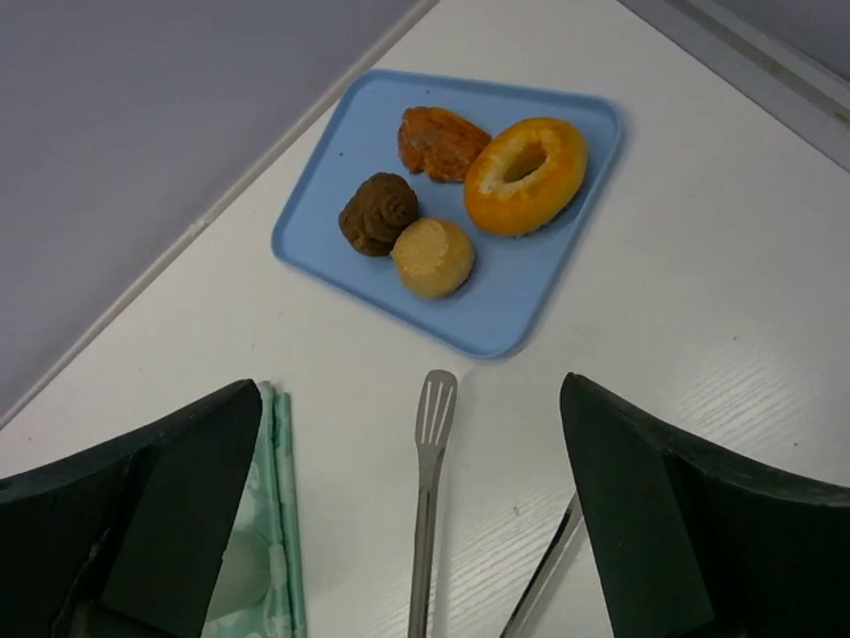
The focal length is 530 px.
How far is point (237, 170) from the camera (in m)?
0.62
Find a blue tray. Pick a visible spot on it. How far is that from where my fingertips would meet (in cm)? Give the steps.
Where the fingertips would meet: pixel (409, 390), depth ≈ 14.9 cm
Blue tray: pixel (494, 311), depth ≈ 40.0 cm
Ahead = object depth − fingertip depth = 40.0 − 14.9 = 25.1 cm
Right of the fingertips ≈ 5.6 cm
Down from the fingertips ≈ -2.8 cm
Total distance = √(ahead² + right² + down²) = √(25.1² + 5.6² + (-2.8)²) = 25.9 cm
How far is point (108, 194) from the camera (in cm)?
58.1
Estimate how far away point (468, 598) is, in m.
0.35
